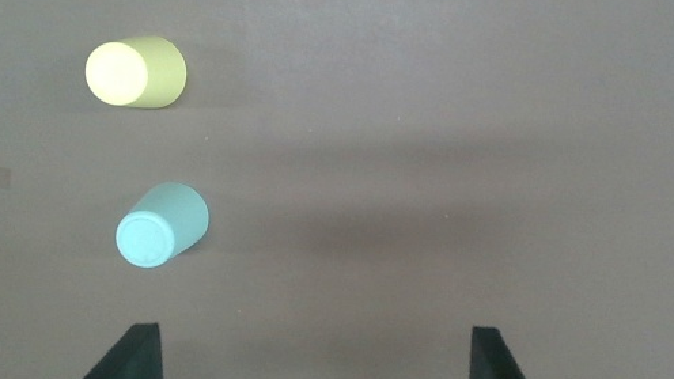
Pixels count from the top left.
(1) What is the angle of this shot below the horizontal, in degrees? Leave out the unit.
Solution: 76
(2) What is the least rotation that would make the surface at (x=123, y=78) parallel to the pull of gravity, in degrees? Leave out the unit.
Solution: 87
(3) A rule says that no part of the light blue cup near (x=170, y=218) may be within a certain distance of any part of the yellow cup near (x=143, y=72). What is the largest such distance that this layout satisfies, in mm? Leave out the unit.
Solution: 80
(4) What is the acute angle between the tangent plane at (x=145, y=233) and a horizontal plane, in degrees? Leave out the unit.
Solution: 2
